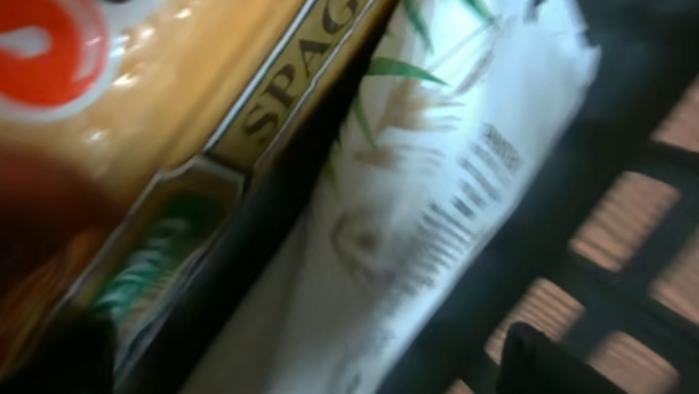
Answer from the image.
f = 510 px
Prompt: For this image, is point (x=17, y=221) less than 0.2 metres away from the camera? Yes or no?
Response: Yes.

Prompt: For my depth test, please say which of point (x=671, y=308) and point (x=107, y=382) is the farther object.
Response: Point (x=671, y=308).

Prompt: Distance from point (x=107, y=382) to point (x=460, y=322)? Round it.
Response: 0.09 metres.

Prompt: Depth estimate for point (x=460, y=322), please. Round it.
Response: 0.15 metres.

